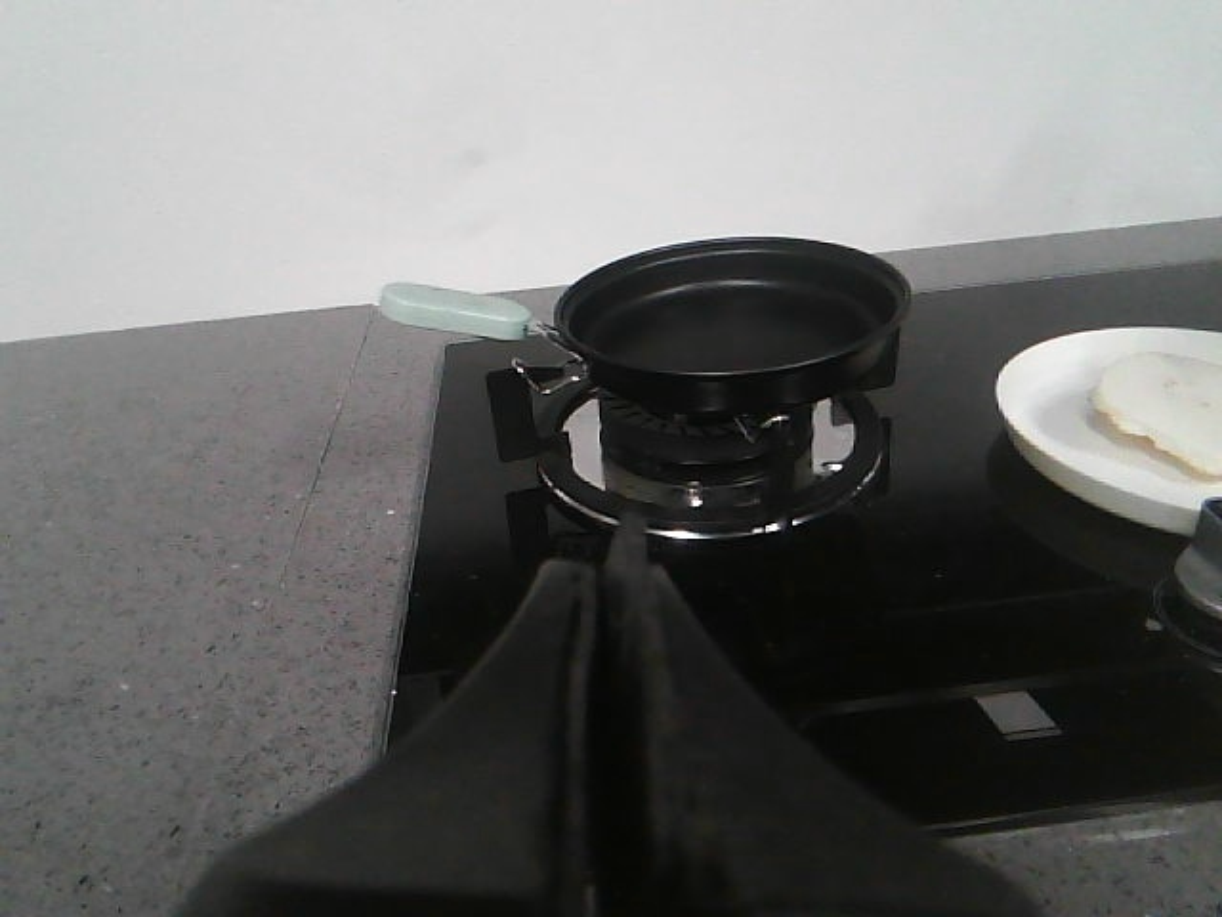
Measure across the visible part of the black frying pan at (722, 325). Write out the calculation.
True span ≈ 15.3 cm
Edges: (556, 326), (898, 326)
Apparent span = 898 − 556 = 342 px
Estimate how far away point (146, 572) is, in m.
0.440
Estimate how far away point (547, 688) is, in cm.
8.5
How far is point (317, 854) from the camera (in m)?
0.056
